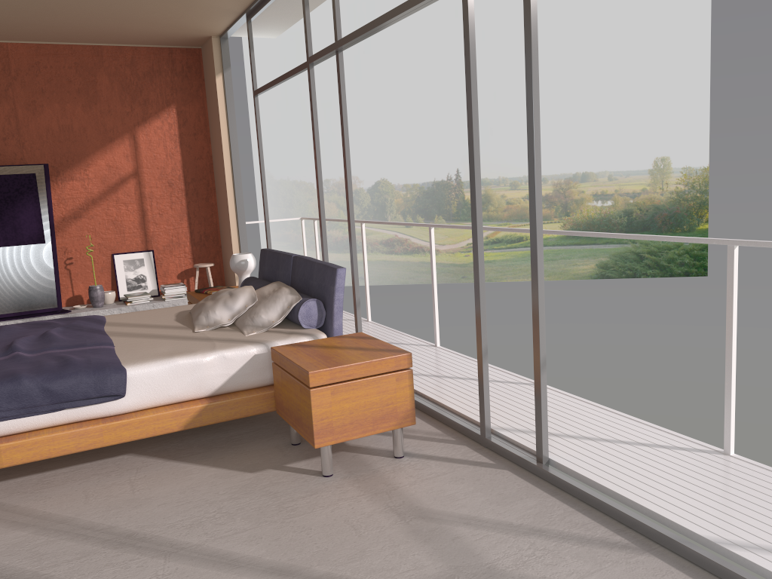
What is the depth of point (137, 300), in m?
7.593
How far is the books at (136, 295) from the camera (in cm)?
758.7
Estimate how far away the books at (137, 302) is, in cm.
759.2
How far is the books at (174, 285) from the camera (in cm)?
773.0
